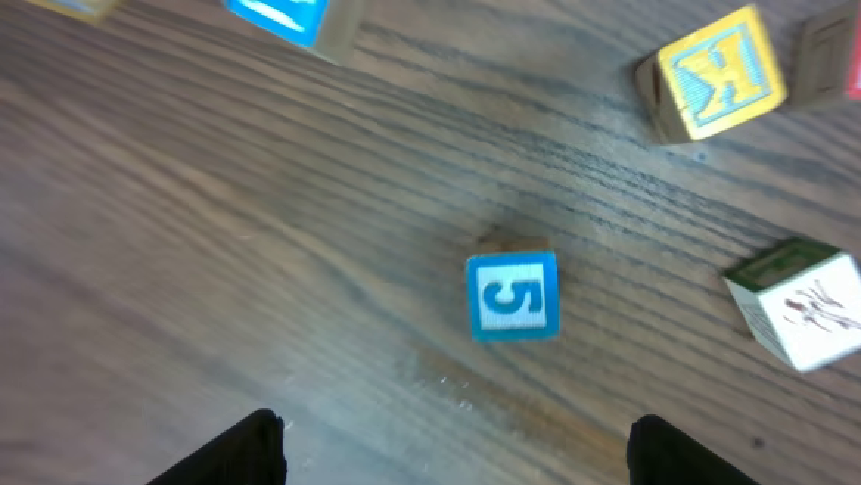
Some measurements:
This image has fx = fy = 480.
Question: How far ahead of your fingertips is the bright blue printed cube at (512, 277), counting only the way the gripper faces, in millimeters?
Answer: about 72 mm

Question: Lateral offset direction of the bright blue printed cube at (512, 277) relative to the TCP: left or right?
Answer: right

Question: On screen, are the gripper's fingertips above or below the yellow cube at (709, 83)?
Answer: below

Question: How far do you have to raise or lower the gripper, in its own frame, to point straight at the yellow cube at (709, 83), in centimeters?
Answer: up by 6 cm

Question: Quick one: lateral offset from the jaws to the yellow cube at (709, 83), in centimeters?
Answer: right by 7 cm

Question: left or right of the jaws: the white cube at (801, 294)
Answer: right

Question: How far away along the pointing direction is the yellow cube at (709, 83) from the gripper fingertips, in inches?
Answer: about 3 in

